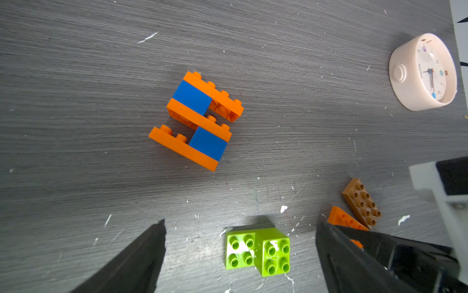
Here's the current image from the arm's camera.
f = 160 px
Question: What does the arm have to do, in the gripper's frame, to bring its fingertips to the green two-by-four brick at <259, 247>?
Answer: 2.3 centimeters to the right, 7.9 centimeters down and 4.2 centimeters forward, relative to the hand.

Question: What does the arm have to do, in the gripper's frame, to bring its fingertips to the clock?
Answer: 32.6 centimeters to the right, 7.1 centimeters up and 24.9 centimeters forward, relative to the hand.

